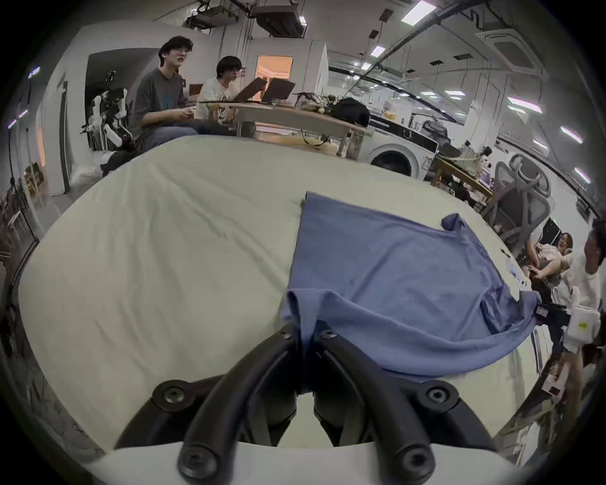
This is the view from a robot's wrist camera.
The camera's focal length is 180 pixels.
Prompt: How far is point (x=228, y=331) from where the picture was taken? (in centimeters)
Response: Point (x=228, y=331) sits about 17.9 cm away.

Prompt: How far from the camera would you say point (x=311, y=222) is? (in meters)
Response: Point (x=311, y=222) sits about 0.343 m away.

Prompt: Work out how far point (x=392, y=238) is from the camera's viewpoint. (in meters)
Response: It's about 0.355 m away.

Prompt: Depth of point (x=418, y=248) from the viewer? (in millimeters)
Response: Approximately 350 mm.

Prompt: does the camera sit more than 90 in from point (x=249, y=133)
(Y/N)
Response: N

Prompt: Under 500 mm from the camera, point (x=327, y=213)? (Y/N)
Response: Y

